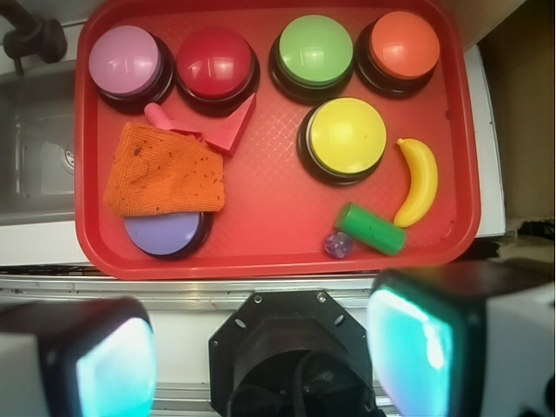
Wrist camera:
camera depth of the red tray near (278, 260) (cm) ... 28.4
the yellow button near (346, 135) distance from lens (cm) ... 26.0
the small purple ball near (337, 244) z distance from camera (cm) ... 27.3
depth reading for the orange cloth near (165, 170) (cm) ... 23.9
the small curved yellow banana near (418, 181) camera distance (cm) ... 27.6
